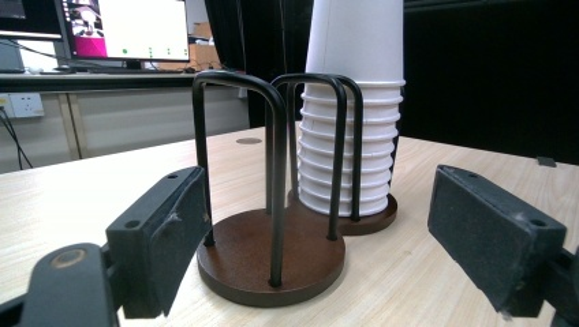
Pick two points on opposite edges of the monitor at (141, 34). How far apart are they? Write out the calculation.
Real size ~ 49.0 cm
Opposite edges: (66, 34), (187, 34)
Size in the image = 187 - 66 = 121 px
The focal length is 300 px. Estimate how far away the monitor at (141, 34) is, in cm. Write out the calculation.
Distance = focal length * real size / size in the image = 300 * 49.0 / 121 = 121.5 cm
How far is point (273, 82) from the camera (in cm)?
22.7
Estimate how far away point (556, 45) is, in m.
0.628
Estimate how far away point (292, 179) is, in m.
0.284
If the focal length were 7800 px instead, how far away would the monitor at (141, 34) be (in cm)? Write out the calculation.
Distance = focal length * real size / size in the image = 7800 * 49.0 / 121 = 3158.7 cm
